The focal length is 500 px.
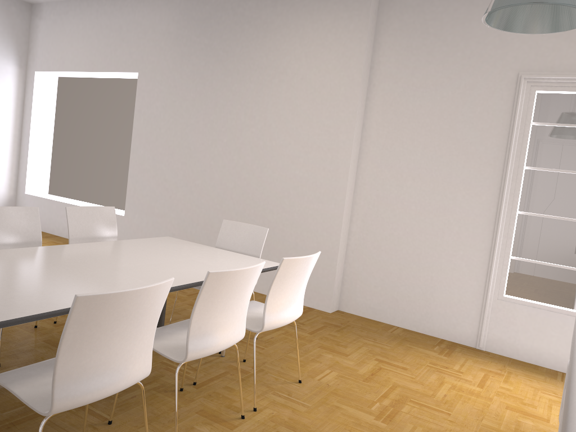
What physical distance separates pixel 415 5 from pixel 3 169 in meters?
6.59

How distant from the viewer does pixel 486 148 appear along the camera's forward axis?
4.56m

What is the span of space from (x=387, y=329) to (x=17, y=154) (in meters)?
6.49

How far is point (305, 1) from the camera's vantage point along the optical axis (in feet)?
17.5

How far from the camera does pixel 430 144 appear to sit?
4.83 metres

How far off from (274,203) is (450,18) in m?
2.56

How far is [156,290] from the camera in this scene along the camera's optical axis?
6.58 ft

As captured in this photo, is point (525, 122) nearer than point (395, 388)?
No

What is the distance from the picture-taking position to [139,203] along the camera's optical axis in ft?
21.7

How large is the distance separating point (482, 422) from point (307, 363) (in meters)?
1.26

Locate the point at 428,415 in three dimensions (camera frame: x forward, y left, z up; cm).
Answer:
(316, -89, -133)

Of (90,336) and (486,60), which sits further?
(486,60)

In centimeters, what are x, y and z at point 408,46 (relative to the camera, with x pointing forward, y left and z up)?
(494, -119, 158)

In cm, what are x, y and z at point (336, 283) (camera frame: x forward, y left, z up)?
(520, -50, -82)

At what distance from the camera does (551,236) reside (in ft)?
14.2

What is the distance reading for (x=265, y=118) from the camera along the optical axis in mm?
5595

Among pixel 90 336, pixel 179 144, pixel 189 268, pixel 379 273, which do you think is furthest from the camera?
pixel 179 144

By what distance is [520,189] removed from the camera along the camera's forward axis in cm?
443

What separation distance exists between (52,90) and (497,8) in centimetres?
765

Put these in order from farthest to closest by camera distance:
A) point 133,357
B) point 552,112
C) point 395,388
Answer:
point 552,112, point 395,388, point 133,357

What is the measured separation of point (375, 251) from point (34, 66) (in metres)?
6.17

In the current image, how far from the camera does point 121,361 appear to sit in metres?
2.00

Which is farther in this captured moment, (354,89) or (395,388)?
(354,89)
